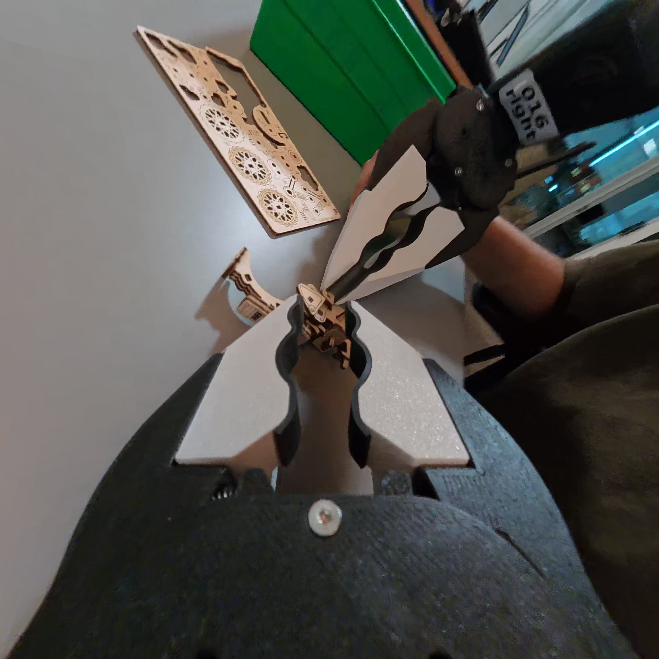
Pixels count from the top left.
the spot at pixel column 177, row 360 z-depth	0.13 meters
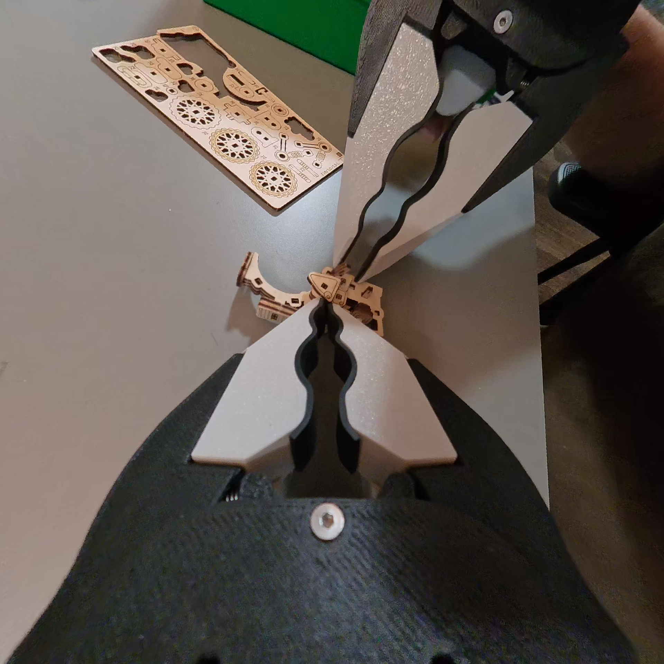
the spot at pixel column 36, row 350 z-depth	0.13 meters
